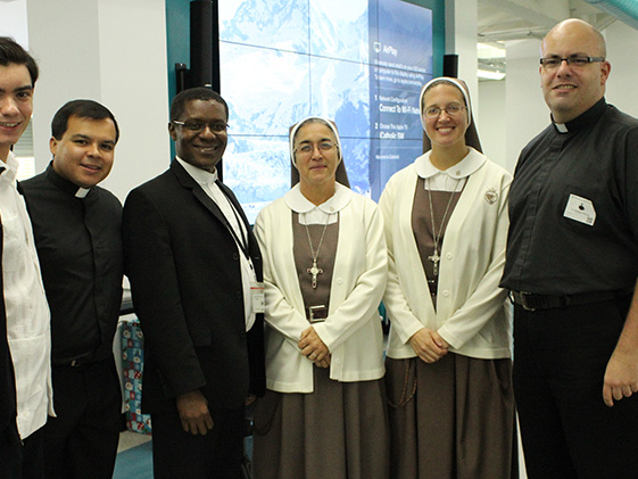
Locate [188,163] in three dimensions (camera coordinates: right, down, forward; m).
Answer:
(-0.45, -0.26, 2.26)

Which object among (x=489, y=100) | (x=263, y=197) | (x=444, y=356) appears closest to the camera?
(x=444, y=356)

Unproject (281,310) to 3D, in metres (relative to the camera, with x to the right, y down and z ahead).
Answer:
(-0.14, 0.26, 2.41)

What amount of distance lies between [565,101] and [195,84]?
244 centimetres

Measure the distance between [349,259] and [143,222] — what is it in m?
0.78

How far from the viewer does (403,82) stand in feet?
19.9

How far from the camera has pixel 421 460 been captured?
2.52 metres

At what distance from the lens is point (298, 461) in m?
2.45

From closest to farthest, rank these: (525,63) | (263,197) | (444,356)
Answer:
1. (444,356)
2. (263,197)
3. (525,63)

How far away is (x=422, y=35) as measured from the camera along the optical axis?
630 centimetres

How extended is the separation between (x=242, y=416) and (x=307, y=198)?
33.4 inches

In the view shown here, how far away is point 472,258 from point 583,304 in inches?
18.9

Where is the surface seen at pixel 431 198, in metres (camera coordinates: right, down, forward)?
(0.43, -0.16, 2.58)

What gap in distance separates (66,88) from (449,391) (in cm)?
263

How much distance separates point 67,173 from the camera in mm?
2050

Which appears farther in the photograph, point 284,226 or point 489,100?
point 489,100

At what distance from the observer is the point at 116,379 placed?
216 centimetres

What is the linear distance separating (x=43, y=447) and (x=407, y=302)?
4.48ft

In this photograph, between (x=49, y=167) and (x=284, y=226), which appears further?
(x=284, y=226)

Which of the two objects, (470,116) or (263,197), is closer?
(470,116)

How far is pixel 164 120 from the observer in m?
3.96

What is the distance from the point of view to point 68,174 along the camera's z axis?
2.05 meters

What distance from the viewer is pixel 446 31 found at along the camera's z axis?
6.73m
